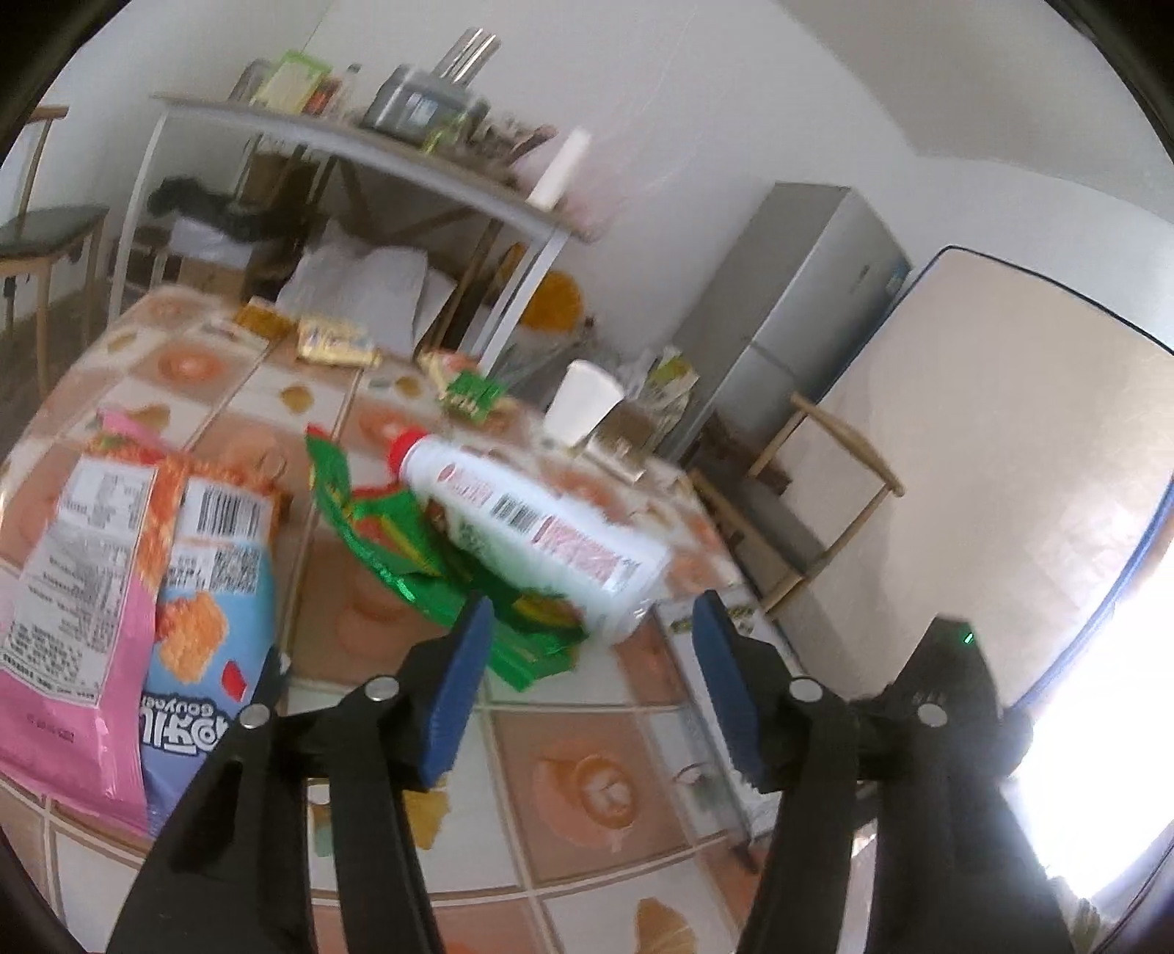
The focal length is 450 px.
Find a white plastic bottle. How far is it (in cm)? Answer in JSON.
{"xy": [552, 544], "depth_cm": 23.9}
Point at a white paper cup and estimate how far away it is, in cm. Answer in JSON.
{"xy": [588, 392], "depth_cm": 48.4}
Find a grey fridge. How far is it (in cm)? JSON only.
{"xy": [805, 286], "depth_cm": 153.4}
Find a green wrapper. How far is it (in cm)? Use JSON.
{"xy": [385, 528], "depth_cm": 24.9}
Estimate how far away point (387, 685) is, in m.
0.075
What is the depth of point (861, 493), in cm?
139.8
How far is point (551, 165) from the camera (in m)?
0.665
